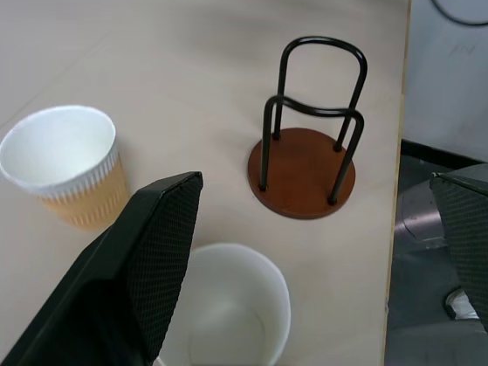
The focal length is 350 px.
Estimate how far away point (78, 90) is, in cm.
38.2
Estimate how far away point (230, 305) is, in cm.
23.9
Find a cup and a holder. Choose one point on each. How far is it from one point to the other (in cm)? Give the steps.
Cup: at (58, 154), depth ≈ 25.8 cm
Holder: at (303, 190), depth ≈ 31.4 cm
Offset in the image plane ≈ 19.1 cm
Depth offset = 31.4 - 25.8 = 5.6 cm
Distance = sqrt(offset in the image plane^2 + depth offset^2) = sqrt(19.1^2 + 5.6^2) = 19.9 cm
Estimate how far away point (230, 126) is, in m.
0.363
